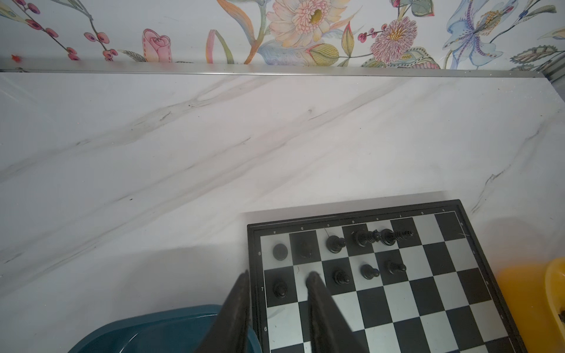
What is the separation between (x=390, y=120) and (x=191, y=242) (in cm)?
37.8

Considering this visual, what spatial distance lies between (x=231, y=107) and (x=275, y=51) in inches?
5.90

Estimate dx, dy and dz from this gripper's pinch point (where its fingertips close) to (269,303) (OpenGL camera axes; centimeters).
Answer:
(-1.1, -8.6, -12.6)

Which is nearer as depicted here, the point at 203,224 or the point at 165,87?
the point at 203,224

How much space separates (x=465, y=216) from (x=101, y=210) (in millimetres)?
499

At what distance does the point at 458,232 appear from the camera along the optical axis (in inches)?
11.00

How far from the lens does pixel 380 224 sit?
10.62 inches

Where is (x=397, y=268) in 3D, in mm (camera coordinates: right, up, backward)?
(143, -109, -239)

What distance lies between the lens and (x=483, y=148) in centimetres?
36.8

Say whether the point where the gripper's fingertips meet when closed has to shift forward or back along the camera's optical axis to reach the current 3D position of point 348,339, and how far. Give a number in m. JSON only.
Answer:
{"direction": "back", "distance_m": 0.035}

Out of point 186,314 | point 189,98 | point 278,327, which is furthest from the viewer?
point 189,98

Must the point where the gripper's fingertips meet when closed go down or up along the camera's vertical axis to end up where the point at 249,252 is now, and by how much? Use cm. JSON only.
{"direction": "down", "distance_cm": 3.9}

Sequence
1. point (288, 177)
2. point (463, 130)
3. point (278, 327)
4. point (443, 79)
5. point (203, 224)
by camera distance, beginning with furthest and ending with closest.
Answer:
point (443, 79), point (463, 130), point (288, 177), point (203, 224), point (278, 327)

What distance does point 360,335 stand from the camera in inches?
8.66

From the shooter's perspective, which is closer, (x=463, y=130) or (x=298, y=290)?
(x=298, y=290)

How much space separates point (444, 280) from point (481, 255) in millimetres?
72

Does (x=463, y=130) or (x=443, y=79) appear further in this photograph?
(x=443, y=79)

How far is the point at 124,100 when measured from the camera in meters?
0.316

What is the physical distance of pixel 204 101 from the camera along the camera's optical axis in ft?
1.091

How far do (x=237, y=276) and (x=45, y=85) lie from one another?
1.324ft

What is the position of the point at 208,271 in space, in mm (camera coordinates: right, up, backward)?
(-87, -114, -243)

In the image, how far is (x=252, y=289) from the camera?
22.4 centimetres

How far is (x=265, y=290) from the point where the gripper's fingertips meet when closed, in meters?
0.152

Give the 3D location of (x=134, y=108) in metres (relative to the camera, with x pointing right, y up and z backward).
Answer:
(-0.229, 0.093, -0.312)

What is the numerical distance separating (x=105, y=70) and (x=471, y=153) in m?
0.665

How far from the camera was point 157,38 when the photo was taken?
1.118ft

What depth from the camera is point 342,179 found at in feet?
1.018
